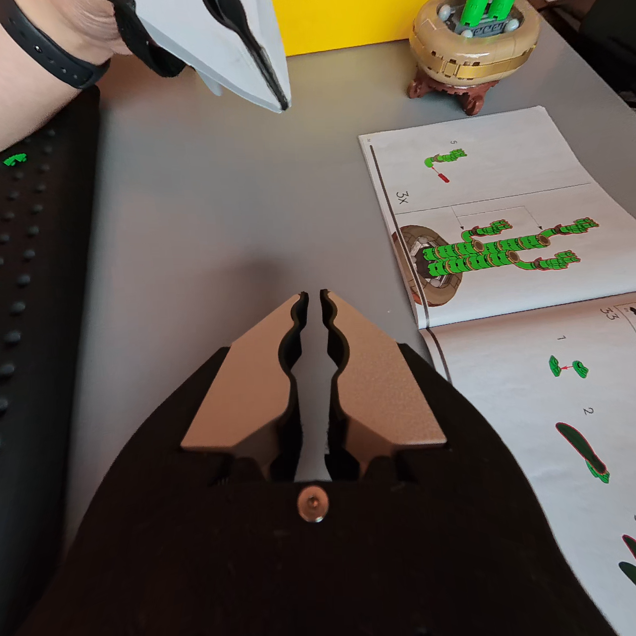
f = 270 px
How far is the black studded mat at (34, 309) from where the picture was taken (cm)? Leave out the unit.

18.1

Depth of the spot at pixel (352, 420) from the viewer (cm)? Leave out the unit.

7.0

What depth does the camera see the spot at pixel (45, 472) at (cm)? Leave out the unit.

15.3

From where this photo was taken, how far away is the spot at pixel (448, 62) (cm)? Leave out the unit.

21.8

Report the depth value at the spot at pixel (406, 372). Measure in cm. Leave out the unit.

8.5

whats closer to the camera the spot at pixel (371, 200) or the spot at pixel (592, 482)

spot at pixel (592, 482)

